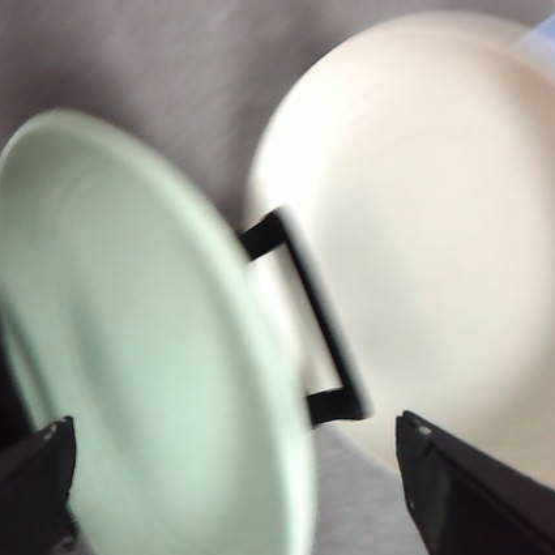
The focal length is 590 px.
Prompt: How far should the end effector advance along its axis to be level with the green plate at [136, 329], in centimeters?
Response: The green plate at [136, 329] is 9.5 centimeters ahead.

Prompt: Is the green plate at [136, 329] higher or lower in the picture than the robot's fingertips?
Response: The green plate at [136, 329] is higher in the picture.

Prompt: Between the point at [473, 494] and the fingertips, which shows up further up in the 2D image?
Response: In the 2D image, the fingertips appear further up.

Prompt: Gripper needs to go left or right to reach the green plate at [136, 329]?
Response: My answer: left.

